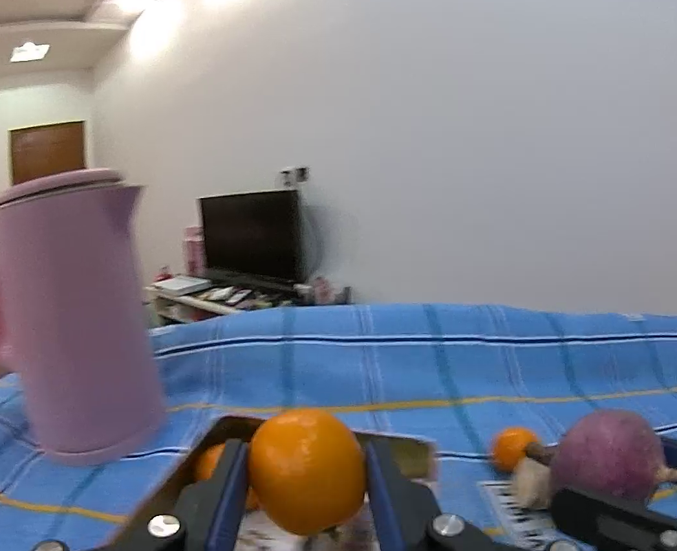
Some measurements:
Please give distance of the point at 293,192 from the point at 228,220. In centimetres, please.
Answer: 48.7cm
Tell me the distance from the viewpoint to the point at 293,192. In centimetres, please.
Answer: 177.0cm
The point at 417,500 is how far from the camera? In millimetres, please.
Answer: 81mm
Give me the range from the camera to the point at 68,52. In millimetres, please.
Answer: 2846mm
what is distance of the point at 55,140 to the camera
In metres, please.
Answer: 3.243m
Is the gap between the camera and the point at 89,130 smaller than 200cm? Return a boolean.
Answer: false
